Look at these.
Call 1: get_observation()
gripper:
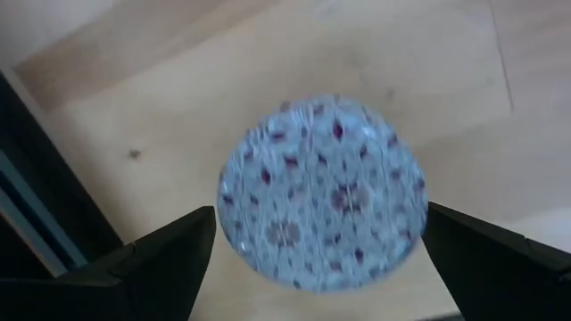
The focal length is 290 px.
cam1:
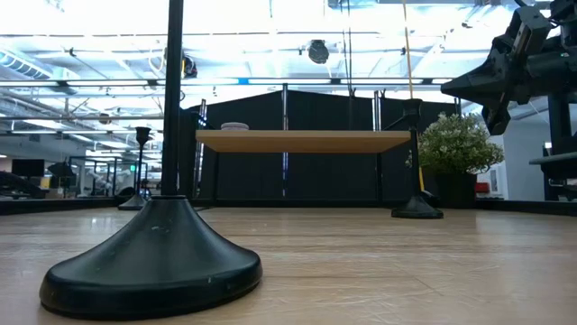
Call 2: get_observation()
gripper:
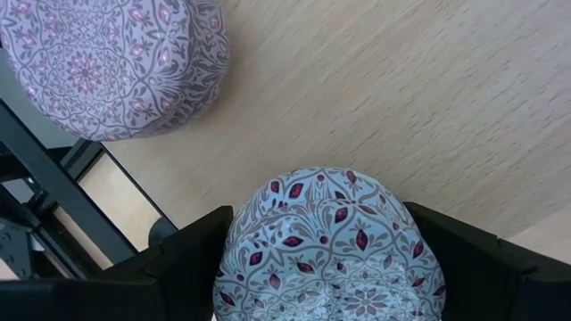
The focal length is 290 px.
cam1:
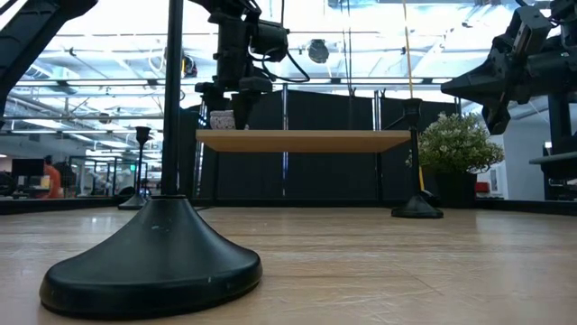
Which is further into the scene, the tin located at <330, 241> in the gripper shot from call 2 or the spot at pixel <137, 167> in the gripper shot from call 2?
Probably the spot at pixel <137, 167> in the gripper shot from call 2.
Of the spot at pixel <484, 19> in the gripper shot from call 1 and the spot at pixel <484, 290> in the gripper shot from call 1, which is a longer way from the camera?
The spot at pixel <484, 19> in the gripper shot from call 1 is farther.
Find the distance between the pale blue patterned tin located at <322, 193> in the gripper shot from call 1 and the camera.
8.8 cm from the camera.
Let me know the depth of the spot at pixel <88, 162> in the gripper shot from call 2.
The spot at pixel <88, 162> in the gripper shot from call 2 sits about 30.6 cm away.
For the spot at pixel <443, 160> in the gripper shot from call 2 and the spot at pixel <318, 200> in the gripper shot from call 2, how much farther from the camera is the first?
The spot at pixel <443, 160> in the gripper shot from call 2 sits 2.7 cm further back.
